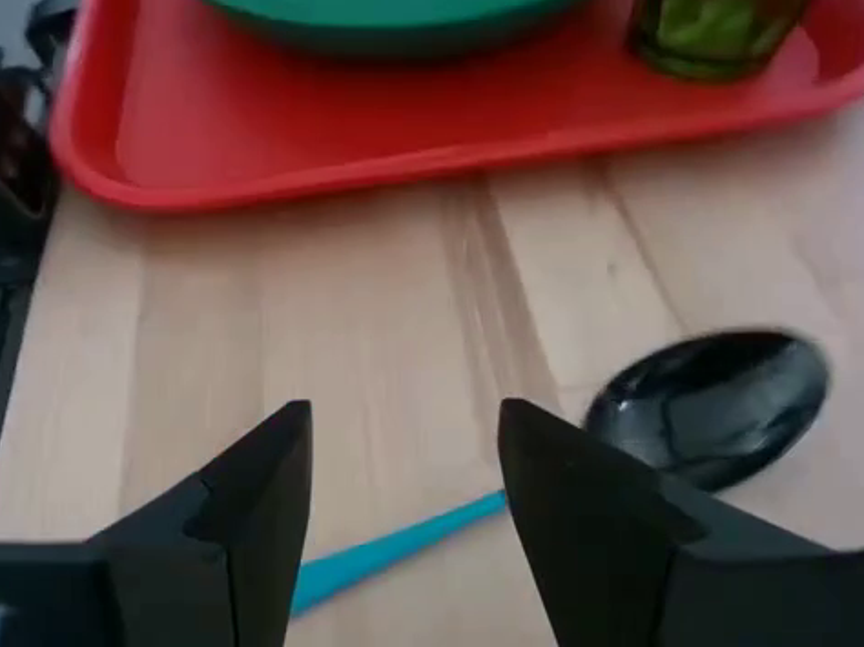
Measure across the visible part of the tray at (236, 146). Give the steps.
Real size ≈ 31.9 cm
Edge pixels: (59, 101), (853, 101)
Size in pixels = 853 - 59 = 794 px
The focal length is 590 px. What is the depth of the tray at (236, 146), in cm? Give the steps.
Depth = focal length · real size / size in pixels = 590 · 31.9 / 794 = 23.7 cm
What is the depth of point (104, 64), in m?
0.295
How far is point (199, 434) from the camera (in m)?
0.190
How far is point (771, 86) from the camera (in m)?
0.242
